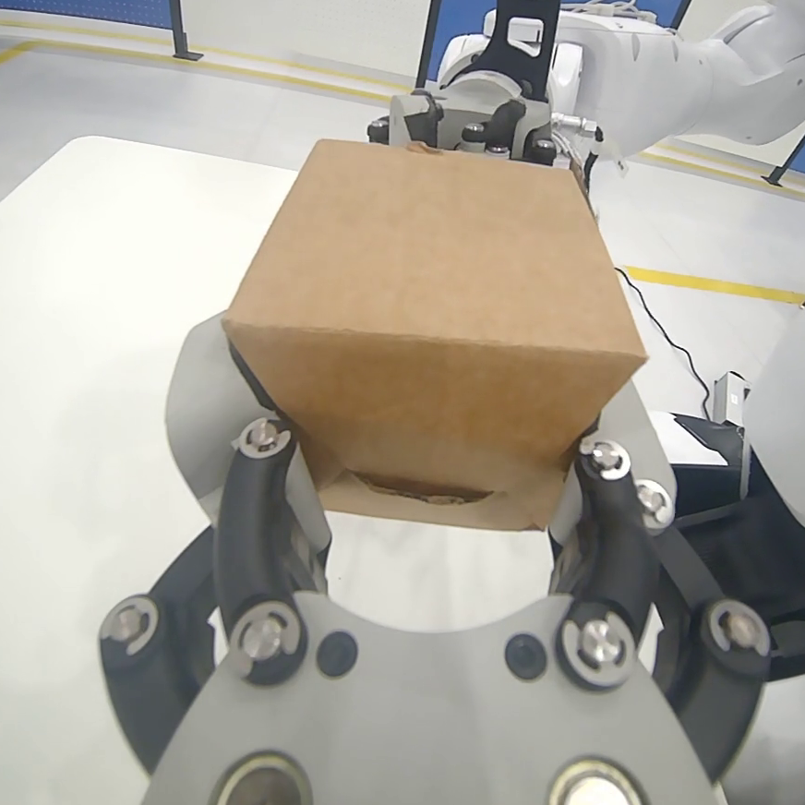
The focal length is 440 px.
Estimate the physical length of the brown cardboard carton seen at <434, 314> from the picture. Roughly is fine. approx. 107 millimetres
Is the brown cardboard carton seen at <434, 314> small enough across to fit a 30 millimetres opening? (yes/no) no
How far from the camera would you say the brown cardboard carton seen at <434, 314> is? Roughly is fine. approx. 82 millimetres
